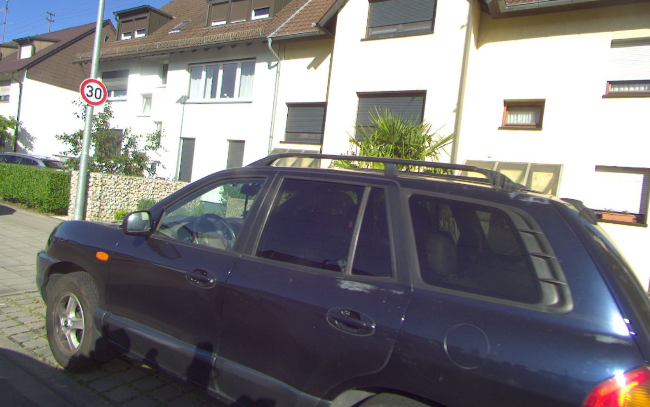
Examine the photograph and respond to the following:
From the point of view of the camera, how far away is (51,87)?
25.5 meters

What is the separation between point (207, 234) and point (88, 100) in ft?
26.2

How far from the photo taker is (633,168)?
9144 mm

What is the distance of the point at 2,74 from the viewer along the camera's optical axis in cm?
2454

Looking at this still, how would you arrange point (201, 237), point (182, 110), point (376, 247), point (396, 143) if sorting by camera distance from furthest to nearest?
1. point (182, 110)
2. point (396, 143)
3. point (376, 247)
4. point (201, 237)

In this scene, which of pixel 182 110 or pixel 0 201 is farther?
pixel 182 110

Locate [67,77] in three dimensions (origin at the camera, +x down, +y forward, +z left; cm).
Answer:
(-785, 2611, 1667)

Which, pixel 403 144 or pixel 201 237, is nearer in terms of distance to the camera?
pixel 201 237

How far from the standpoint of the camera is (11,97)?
25068 millimetres

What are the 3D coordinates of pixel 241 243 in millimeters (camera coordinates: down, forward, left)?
(305, 3205, 660)

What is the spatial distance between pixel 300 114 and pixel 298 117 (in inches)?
4.8

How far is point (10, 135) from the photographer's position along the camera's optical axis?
23.2m

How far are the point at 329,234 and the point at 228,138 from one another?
14045mm

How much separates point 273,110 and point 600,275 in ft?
44.3

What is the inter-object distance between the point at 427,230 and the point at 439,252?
0.21m

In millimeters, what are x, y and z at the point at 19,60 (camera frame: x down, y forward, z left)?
(-8971, 26269, 19912)

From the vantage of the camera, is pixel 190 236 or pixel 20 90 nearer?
pixel 190 236

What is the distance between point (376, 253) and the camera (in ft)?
11.3

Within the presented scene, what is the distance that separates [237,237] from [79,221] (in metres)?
1.41

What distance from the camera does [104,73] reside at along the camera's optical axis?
19830 mm

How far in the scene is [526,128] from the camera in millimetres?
10173

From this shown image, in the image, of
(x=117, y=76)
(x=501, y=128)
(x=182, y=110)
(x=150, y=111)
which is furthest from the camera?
(x=117, y=76)

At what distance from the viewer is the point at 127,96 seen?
18.7 m
